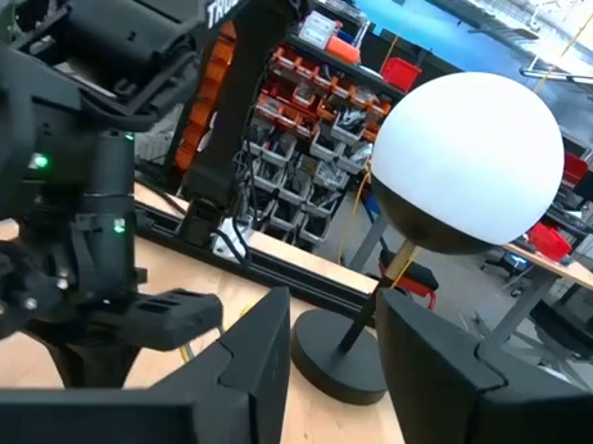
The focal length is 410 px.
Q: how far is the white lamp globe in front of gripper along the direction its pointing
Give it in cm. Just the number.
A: 30.3
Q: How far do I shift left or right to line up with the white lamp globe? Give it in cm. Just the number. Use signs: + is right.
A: 15.9
